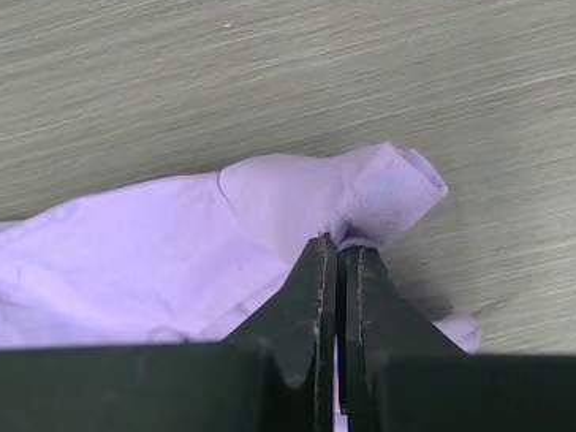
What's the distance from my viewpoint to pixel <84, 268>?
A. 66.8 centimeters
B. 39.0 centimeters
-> B.
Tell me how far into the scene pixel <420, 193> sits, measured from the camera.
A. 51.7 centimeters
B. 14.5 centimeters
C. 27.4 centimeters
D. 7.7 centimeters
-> B.
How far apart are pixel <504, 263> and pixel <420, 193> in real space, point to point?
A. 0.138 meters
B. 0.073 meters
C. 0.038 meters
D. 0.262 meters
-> D.
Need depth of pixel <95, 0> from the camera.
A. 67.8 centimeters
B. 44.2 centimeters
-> B.
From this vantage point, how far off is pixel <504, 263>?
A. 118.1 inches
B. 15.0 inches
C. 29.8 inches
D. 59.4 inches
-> B.
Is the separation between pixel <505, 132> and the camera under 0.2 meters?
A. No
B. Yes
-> A.
